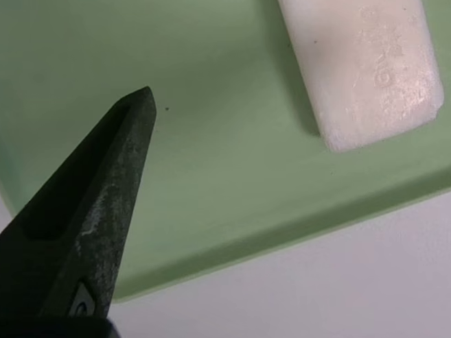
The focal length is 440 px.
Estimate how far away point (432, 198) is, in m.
0.239
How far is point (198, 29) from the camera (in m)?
0.215
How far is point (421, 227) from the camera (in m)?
0.244
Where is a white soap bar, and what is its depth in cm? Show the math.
Pixel: (357, 43)
Edges: (299, 66), (427, 25)
Span in the image = sqrt((427 - 299)^2 + (66 - 25)^2) = 134 px
Physical span: about 5.9 cm
Depth = focal length * physical span / span in the image = 440 * 5.9 / 134 = 19.4 cm
